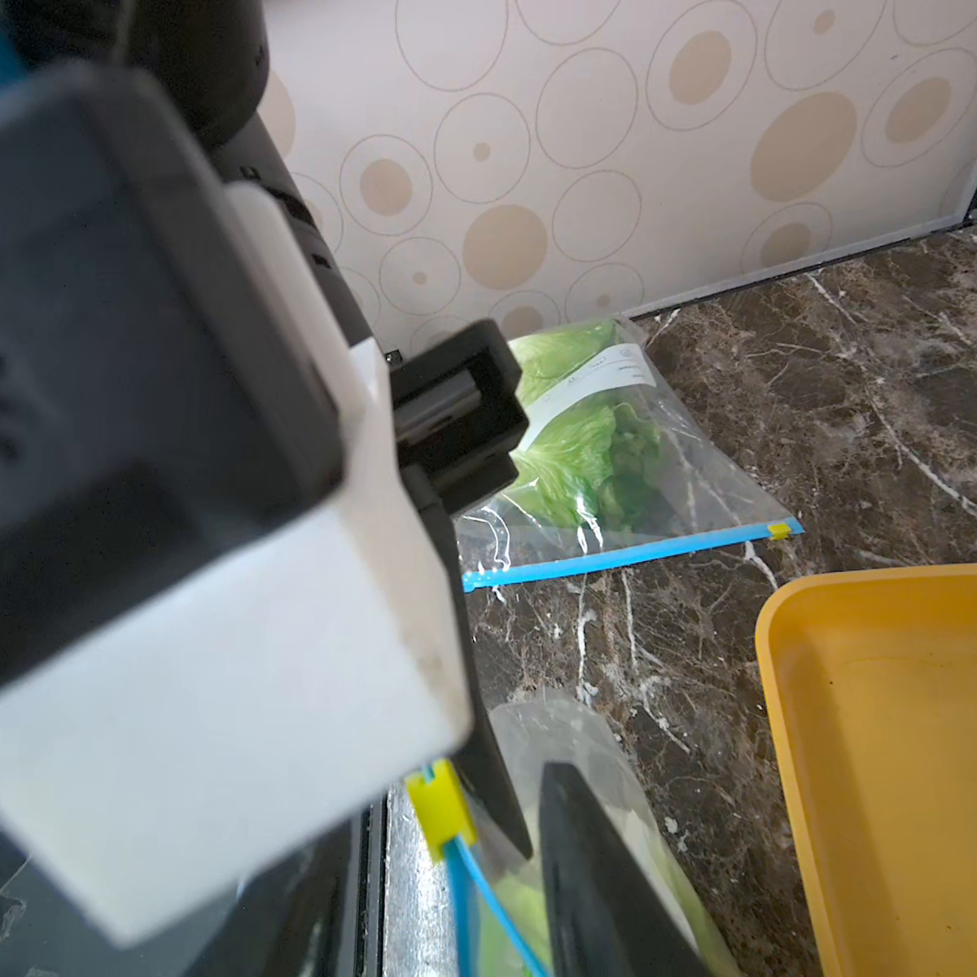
**Starting from the centre of the picture, which direction leads toward the blue zip strip located at (669, 547), right or left?
[A] right [B] left**
[A]

**In image coordinates where y increases downward, which object has the bigger y value: the white label located at (615, 368) or the blue zip strip located at (669, 547)?
[A] the white label [B] the blue zip strip**
[B]

**Rejecting the object shown higher in the frame, which of the blue zip strip located at (669, 547) or the white label located at (615, 368) would be chosen?
[A] the blue zip strip [B] the white label**
[A]

**As the wrist camera sees it, which direction, left or right, brings the gripper toward contact with the white label located at (615, 368)?
[A] right [B] left**
[A]

